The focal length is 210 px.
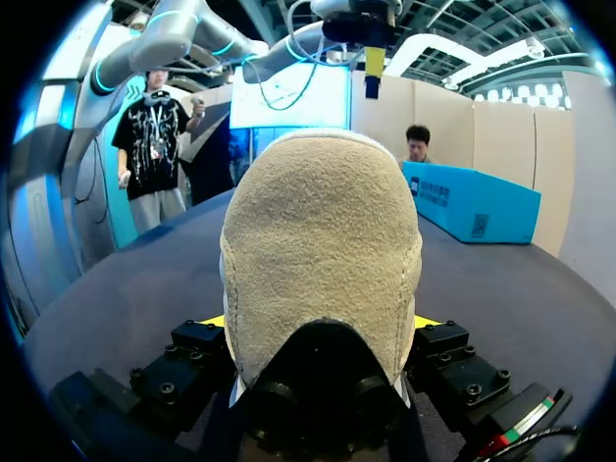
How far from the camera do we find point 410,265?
0.062m

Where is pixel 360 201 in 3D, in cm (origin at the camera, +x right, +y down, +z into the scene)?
(1.6, -0.9, 6.1)

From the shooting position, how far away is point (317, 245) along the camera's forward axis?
6.0cm

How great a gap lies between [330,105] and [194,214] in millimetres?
1605

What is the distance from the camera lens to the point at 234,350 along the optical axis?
6.3 cm

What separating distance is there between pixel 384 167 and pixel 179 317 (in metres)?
0.191

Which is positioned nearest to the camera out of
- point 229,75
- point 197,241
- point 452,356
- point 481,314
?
point 452,356

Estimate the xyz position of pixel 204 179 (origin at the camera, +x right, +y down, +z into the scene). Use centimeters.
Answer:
(-107.0, -53.6, 189.4)

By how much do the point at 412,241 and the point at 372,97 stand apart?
12.67 inches

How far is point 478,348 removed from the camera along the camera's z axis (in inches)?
4.09

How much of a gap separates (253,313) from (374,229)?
0.046m

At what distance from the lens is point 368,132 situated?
174.9 centimetres

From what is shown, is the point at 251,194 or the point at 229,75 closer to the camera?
the point at 251,194

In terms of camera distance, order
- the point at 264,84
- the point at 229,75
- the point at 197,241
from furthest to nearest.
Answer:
the point at 229,75
the point at 264,84
the point at 197,241

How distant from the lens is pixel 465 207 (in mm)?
307

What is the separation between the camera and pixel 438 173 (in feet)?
1.298

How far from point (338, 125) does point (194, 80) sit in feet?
11.022

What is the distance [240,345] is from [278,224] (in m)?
0.045

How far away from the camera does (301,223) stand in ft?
0.202

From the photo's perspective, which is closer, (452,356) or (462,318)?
(452,356)

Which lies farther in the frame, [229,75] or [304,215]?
[229,75]

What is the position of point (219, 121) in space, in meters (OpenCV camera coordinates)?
(-0.889, -1.081, 1.697)

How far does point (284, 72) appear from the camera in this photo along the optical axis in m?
1.445
